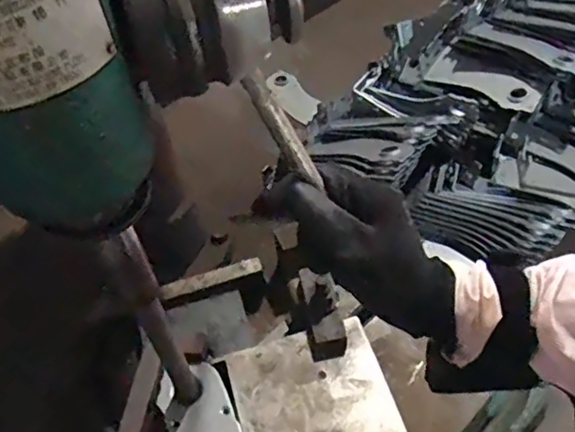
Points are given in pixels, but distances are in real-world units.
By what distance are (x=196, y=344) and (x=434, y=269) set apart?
9.82 inches

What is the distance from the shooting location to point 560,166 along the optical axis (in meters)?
0.737

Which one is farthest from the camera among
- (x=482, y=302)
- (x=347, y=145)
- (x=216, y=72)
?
(x=347, y=145)

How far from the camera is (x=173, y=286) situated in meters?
0.593

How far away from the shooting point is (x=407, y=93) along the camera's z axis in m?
0.840

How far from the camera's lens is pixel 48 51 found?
0.215 m

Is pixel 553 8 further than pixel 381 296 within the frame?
Yes

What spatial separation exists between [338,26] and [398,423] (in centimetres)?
75.7

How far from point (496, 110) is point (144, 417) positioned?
593 millimetres

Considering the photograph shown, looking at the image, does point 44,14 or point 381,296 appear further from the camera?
point 381,296

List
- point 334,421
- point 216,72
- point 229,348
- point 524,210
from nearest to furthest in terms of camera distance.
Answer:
point 216,72
point 334,421
point 229,348
point 524,210

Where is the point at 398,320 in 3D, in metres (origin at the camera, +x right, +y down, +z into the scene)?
(0.070, 0.066, 0.361)

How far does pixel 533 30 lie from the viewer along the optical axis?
2.635ft

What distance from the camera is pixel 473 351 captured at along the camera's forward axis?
0.345 m

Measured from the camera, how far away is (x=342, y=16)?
102.8 centimetres

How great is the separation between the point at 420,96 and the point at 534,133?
163mm

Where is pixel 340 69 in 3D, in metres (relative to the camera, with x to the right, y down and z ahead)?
(0.095, -0.262, 1.026)

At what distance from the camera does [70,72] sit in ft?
0.739

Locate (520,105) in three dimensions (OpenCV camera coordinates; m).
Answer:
(0.302, -0.143, 0.741)

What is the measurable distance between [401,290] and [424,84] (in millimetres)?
541

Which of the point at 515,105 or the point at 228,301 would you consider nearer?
the point at 228,301

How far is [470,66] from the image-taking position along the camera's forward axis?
827 millimetres

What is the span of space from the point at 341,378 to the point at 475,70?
52.8cm
